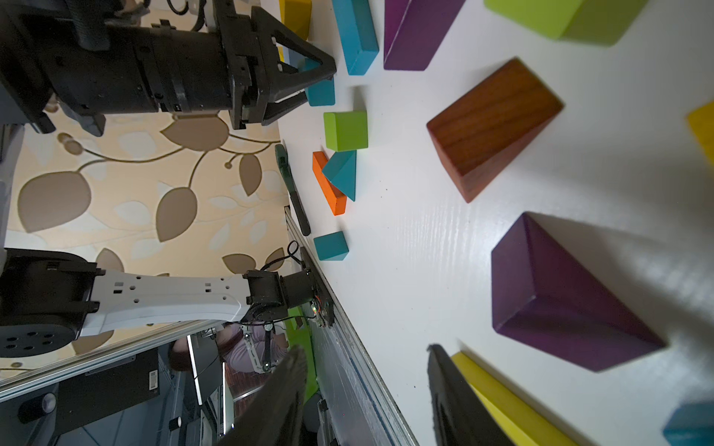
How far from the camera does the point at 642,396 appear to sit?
0.088 meters

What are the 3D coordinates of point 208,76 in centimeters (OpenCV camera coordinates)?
(-13.1, -11.2, 21.2)

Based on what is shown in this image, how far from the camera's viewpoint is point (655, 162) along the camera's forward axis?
7.3 centimetres

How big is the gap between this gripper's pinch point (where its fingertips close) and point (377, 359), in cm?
23.6

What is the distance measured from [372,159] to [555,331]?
0.162 metres

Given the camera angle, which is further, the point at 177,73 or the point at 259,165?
the point at 259,165

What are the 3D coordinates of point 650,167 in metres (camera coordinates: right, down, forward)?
(0.085, -0.014, 0.074)

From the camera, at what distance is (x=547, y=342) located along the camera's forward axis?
0.093 metres

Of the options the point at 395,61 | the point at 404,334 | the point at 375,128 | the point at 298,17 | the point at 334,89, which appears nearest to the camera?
the point at 395,61

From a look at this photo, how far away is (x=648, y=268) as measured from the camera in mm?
79

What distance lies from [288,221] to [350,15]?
0.666 meters

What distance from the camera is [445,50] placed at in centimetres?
12.7

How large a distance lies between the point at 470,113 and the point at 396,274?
0.481 feet

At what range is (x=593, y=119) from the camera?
8.3 cm

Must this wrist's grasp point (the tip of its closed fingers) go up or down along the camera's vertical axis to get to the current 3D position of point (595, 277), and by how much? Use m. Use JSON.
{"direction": "up", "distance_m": 0.031}

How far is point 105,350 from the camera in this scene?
28.40 inches

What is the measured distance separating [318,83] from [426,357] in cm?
26.0

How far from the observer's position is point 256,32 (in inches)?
8.73

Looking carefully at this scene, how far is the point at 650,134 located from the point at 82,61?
0.305 m

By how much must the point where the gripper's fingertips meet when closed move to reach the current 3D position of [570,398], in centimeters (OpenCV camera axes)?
(9.0, 2.4, 1.5)

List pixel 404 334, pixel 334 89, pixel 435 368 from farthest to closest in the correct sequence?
pixel 334 89 → pixel 404 334 → pixel 435 368

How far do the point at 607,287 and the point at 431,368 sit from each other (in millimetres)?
67

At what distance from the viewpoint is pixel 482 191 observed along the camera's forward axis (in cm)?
12.5

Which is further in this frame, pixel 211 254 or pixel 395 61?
pixel 211 254

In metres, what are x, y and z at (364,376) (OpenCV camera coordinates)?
(0.003, 0.211, 0.358)

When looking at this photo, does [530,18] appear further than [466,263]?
No

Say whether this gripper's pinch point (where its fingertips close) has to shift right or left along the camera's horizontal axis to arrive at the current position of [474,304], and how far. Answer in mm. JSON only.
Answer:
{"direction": "right", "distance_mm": 65}
